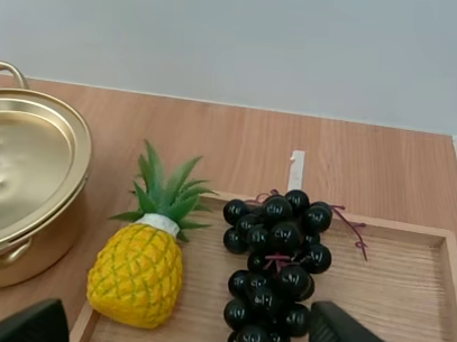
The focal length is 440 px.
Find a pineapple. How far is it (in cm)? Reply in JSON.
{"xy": [136, 275], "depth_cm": 26.7}
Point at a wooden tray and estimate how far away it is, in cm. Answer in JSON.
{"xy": [405, 293], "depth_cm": 32.7}
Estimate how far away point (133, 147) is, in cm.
43.4
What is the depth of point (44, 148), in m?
0.328
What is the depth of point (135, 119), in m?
0.462
